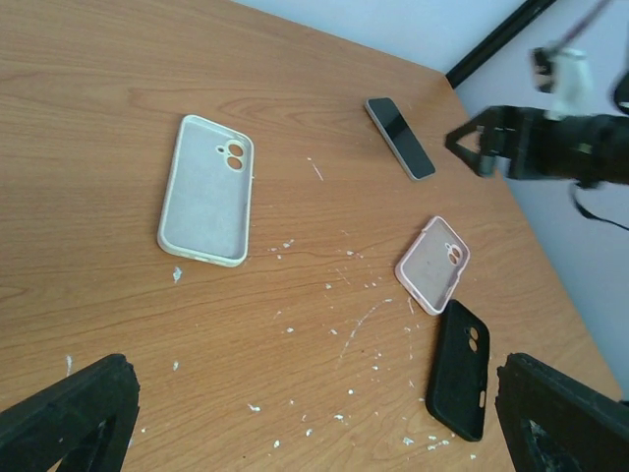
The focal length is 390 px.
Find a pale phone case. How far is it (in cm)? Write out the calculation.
Position in the image: (203, 223)
Edges: (168, 182), (249, 198)
Apparent size = √((249 − 168)² + (198 − 182)²) = 83 px
Physical size ≈ 7.7 cm
Distance from the camera = focal length × physical size ÷ apparent size = 390 × 7.7 ÷ 83 = 36.2 cm
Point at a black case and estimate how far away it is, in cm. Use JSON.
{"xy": [457, 383], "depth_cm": 42.5}
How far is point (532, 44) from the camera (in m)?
0.756
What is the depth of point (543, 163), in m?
0.358
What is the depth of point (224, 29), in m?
0.482
